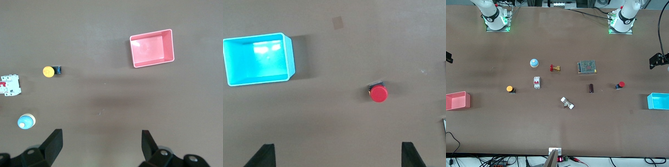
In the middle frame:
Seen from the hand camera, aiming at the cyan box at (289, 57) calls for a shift up.
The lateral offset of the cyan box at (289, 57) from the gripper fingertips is 14.1 cm left.
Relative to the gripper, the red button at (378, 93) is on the right.
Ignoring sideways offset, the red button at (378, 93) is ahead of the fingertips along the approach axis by 31.2 cm.
